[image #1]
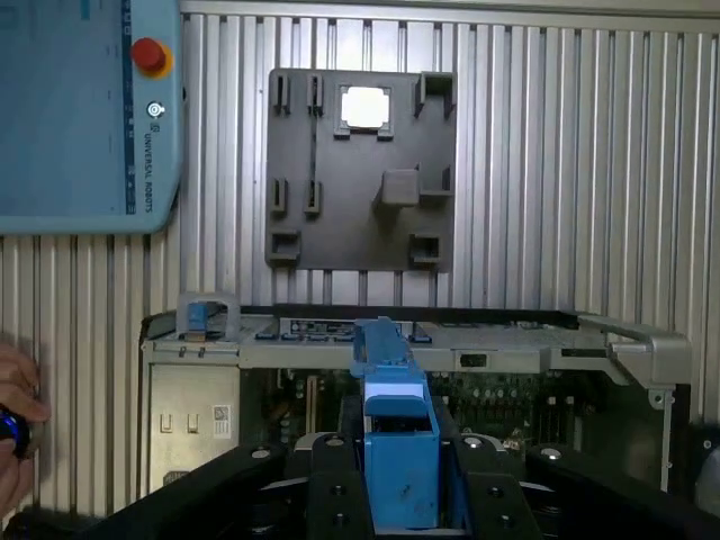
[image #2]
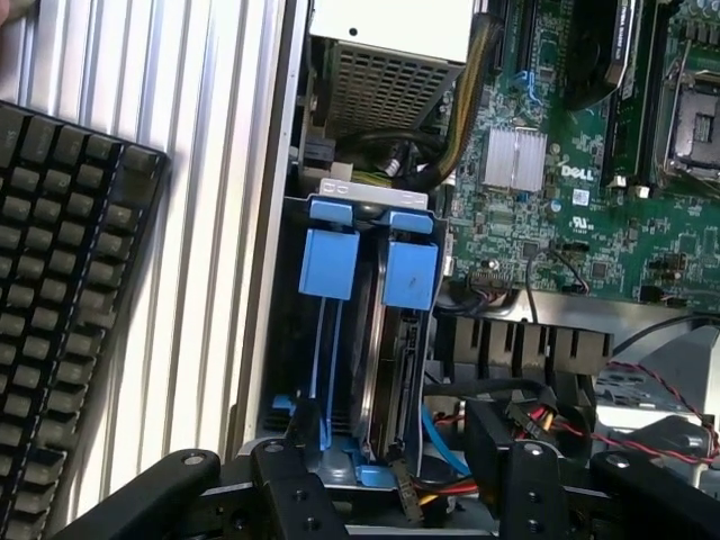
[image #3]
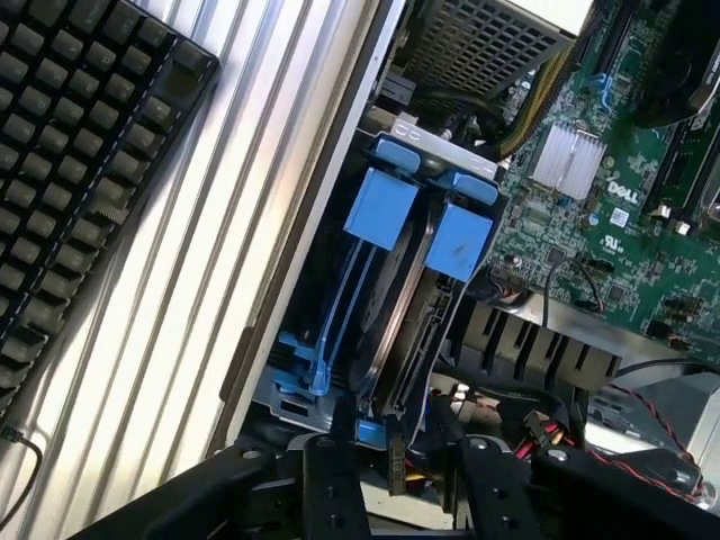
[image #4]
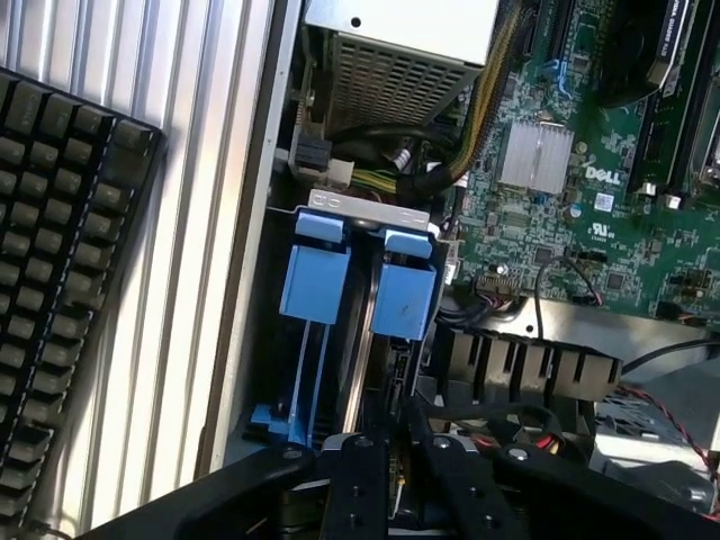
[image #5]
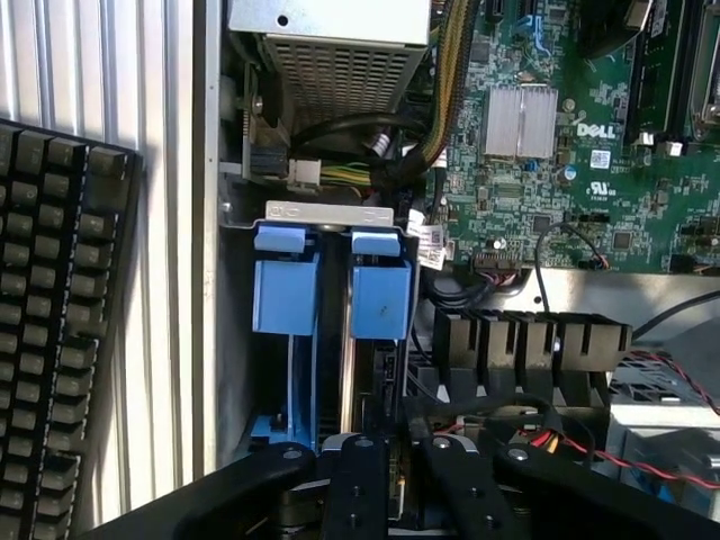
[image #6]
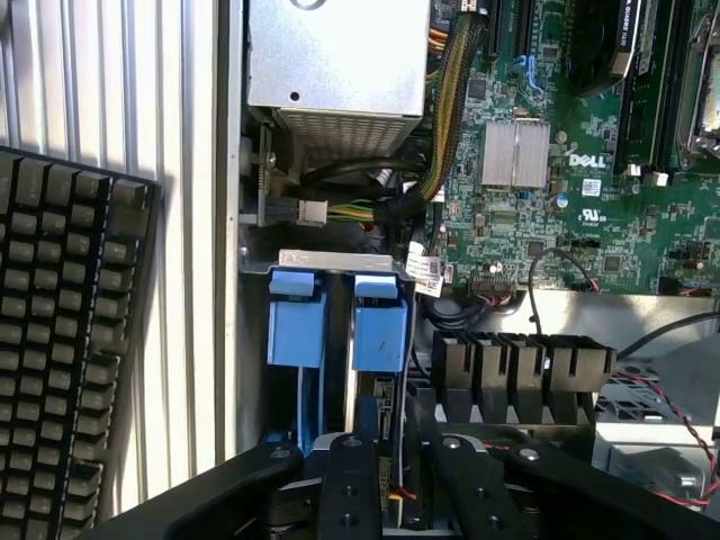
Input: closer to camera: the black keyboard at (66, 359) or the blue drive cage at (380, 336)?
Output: The blue drive cage.
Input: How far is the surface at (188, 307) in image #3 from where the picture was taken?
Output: About 32.5 cm.
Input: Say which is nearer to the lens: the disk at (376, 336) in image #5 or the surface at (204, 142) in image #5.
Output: The surface at (204, 142) in image #5.
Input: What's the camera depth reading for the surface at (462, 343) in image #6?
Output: About 25.1 cm.
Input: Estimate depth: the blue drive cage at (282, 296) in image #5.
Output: About 15.8 cm.
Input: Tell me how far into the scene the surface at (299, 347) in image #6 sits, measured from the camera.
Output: About 17.8 cm.
